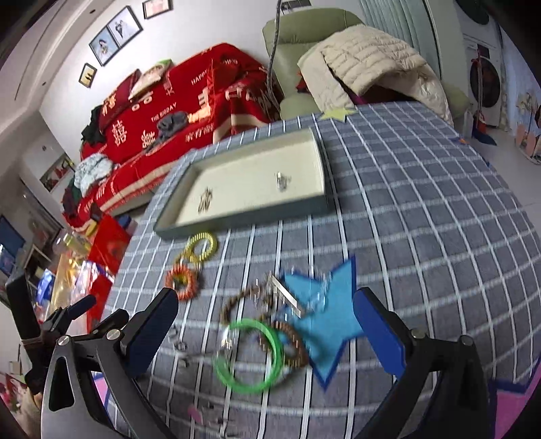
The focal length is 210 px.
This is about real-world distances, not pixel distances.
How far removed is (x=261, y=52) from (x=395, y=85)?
4.086ft

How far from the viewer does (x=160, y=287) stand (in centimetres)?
28.4

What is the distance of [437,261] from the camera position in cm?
16.3

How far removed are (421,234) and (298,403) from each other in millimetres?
217

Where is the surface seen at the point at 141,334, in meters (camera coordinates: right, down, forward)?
(-0.050, 0.042, 0.066)

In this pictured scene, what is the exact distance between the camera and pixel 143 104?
4.629 ft

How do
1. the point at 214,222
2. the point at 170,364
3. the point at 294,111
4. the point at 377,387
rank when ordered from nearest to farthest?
the point at 377,387, the point at 170,364, the point at 214,222, the point at 294,111

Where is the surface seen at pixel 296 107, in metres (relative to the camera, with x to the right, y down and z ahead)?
(0.123, -0.484, 0.711)

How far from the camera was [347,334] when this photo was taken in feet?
0.534

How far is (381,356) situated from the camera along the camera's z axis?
6.6cm

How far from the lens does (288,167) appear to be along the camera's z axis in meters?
0.352

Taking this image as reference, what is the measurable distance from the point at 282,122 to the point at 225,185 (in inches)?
10.17

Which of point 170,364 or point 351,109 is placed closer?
point 170,364

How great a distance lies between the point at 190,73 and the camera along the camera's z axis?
1.236 metres

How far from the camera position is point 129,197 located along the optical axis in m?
1.401

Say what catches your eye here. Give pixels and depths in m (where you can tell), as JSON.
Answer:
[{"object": "beige hair clip", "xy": [204, 202], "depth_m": 0.374}, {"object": "orange coil band", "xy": [182, 279]}, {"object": "green bangle", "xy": [250, 354]}, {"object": "shallow cream-lined tray", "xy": [243, 215], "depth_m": 0.276}, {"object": "blue felt star", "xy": [325, 313], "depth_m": 0.184}]

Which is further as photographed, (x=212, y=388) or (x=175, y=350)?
(x=175, y=350)

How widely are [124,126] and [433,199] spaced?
7.683ft
